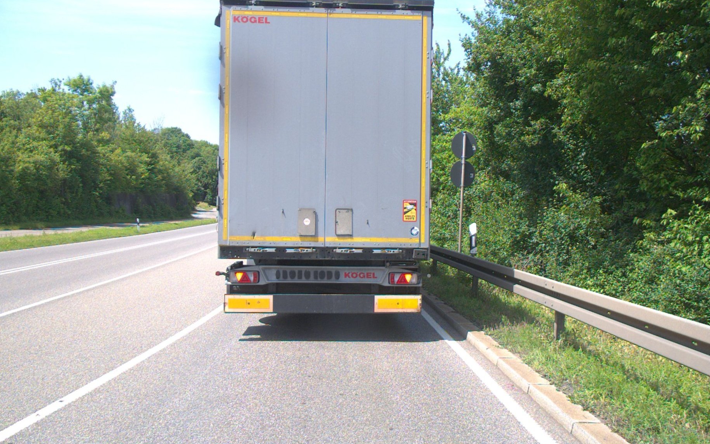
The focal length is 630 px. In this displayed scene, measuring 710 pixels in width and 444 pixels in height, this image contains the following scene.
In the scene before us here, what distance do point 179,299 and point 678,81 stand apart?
8813mm

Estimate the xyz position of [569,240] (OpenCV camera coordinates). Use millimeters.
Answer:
(4585, 375, 13429)

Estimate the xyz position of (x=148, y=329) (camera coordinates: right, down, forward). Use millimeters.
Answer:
(-2732, 1347, 8305)

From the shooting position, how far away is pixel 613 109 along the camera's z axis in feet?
41.0

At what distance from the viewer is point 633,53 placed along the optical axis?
33.8ft

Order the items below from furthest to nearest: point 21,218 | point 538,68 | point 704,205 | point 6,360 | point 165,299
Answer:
1. point 21,218
2. point 538,68
3. point 165,299
4. point 704,205
5. point 6,360

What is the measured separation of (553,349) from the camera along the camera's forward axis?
6.40 meters

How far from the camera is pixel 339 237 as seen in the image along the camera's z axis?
7443 mm

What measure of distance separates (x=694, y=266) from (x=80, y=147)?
53670 millimetres

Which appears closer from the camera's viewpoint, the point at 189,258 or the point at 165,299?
the point at 165,299

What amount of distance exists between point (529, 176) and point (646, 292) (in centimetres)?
636

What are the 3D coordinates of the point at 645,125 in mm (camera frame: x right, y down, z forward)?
(5395, -1704, 11647)

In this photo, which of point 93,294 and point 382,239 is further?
point 93,294

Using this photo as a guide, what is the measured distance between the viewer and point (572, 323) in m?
7.37

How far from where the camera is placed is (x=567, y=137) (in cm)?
1388

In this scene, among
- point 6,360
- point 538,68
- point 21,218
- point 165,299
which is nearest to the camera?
point 6,360

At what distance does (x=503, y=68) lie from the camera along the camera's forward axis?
15.2 m

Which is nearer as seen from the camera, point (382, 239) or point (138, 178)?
point (382, 239)

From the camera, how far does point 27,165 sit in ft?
146

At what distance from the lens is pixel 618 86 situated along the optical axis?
1145cm

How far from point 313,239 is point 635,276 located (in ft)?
18.7

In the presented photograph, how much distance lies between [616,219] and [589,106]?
2059mm

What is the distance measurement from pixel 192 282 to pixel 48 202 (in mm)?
40455
